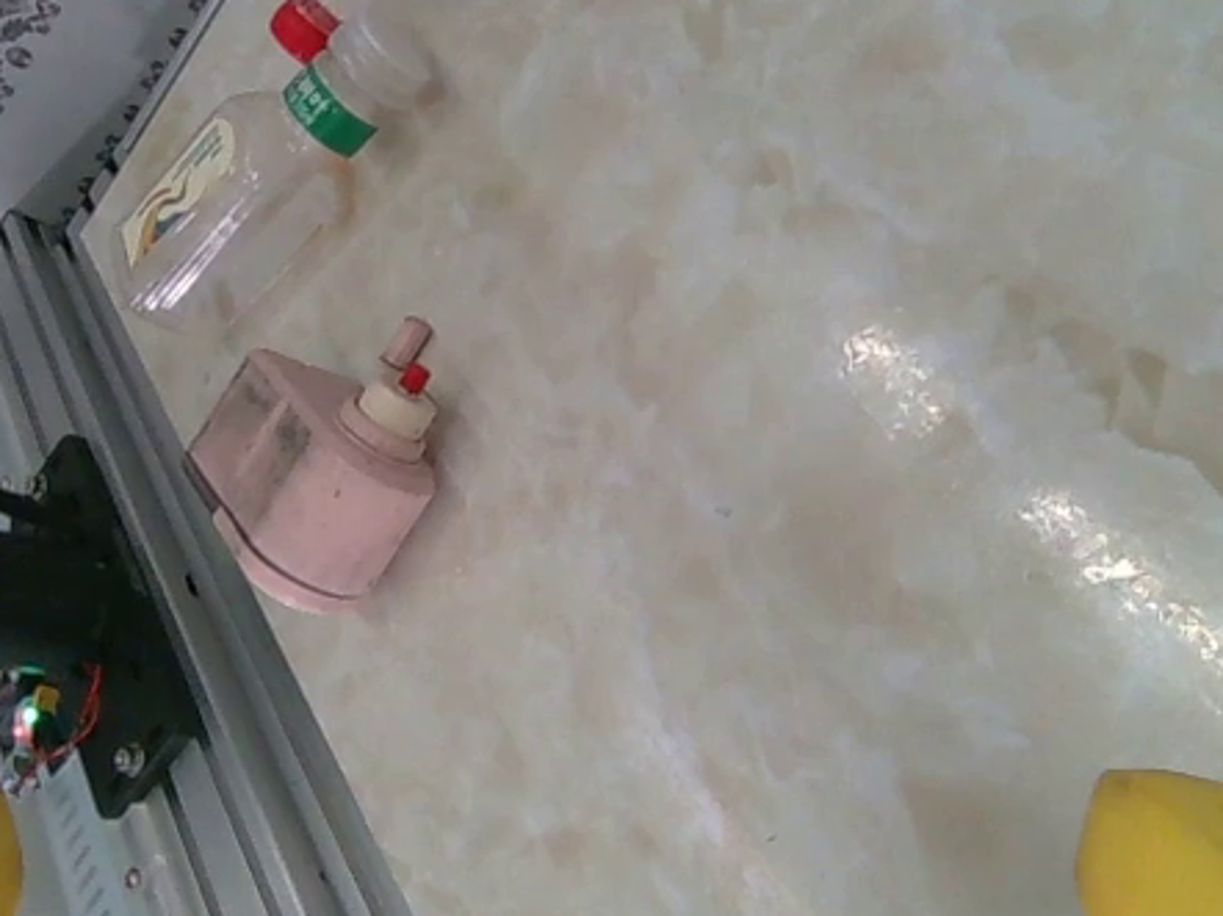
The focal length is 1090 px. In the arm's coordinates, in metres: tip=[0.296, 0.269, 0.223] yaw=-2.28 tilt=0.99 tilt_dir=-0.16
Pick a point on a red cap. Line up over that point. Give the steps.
Red cap: pixel (305, 23)
Going straight down, the gripper lands at: (1110, 813)
Gap right in the image ≈ -0.256 m
Gap up in the image ≈ 0.322 m
Image right, in the arm's axes = (cos(yaw), sin(yaw)) = (cos(-2.28), sin(-2.28)) = (-0.651, -0.759)
Image up, in the arm's axes = (-sin(yaw), cos(yaw)) = (0.759, -0.651)
Move = gap right · image right + gap up · image up = -0.256 · (-0.651, -0.759) + 0.322 · (0.759, -0.651) = (0.411, -0.015) m
New position = tip + move = (0.296, 0.269) + (0.411, -0.015) = (0.707, 0.254) m
Distance to move = √(0.411² + (-0.015)²) = 0.411 m
Already lined up (within 0.02 m)? 0.411 ≥ 0.02, so no
